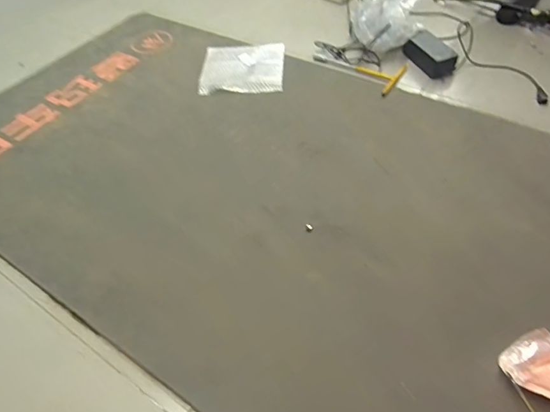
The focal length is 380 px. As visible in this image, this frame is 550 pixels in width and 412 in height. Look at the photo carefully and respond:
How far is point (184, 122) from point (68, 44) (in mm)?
927

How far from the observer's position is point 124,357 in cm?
70.3

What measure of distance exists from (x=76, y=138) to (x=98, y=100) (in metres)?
0.193

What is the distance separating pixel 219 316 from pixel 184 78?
91.2 centimetres

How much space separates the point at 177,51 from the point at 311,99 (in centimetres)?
60.6

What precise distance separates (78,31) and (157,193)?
1290 millimetres

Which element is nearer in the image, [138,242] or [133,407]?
[133,407]

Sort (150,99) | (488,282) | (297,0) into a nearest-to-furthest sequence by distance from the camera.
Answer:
1. (488,282)
2. (150,99)
3. (297,0)

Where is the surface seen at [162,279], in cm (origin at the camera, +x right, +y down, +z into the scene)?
(-23.9, 15.7, 80.4)

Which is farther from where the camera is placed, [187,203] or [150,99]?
[150,99]

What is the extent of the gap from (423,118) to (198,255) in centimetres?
75.4

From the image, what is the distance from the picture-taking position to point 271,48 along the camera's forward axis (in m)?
1.409

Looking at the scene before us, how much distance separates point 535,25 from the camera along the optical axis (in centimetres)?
151.3

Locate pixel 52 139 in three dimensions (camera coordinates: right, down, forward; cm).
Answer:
(-67.8, -20.2, 118.2)

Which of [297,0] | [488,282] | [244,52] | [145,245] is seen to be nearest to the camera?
[488,282]

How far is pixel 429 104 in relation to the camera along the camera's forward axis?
1160 millimetres

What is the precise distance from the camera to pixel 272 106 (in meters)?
1.203

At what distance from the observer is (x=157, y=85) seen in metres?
1.314

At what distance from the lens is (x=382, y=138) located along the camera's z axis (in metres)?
1.057

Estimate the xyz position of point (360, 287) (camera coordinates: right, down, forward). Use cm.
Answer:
(17.5, 16.6, 75.0)

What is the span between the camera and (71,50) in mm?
1630

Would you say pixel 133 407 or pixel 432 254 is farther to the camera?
pixel 432 254

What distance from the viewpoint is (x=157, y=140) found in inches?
43.78
